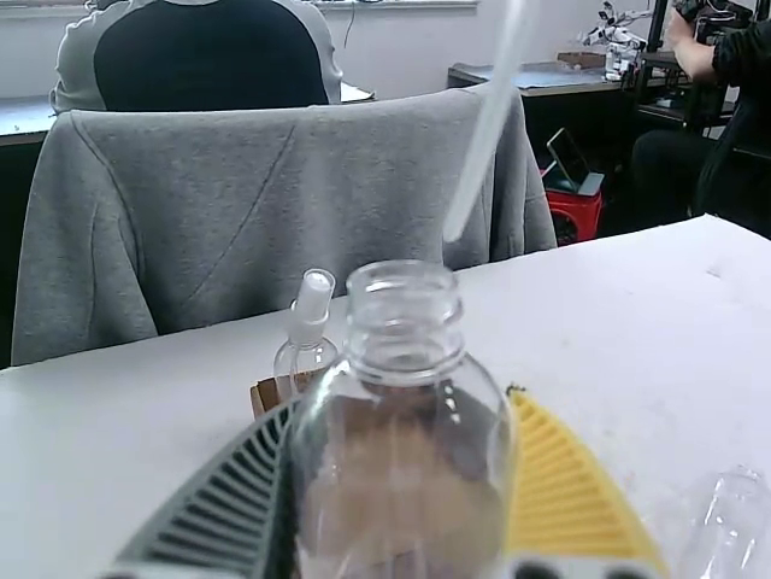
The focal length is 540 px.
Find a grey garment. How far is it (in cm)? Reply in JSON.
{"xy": [172, 222], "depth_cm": 52.9}
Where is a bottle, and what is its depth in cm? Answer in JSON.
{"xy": [407, 477], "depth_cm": 9.9}
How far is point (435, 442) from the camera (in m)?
0.099
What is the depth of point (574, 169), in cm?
165.9
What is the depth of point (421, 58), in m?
2.482
